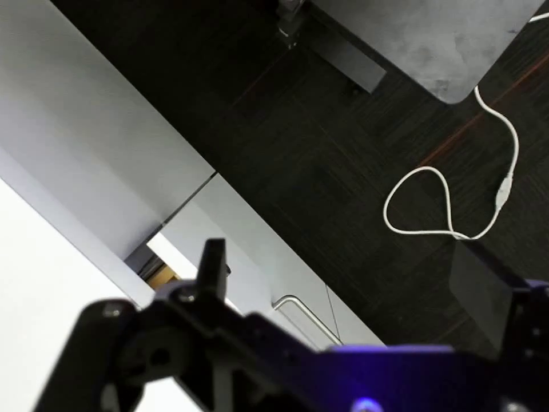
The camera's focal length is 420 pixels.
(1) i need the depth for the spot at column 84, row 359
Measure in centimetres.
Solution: Maybe 8.9 cm.
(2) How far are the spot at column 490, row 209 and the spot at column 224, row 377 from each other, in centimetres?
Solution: Around 122.8 cm.
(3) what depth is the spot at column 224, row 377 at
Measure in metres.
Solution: Looks like 0.096 m.
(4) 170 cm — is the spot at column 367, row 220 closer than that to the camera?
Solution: Yep
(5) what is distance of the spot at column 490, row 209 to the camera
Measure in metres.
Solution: The depth is 1.168 m.
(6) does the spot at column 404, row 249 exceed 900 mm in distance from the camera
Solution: Yep
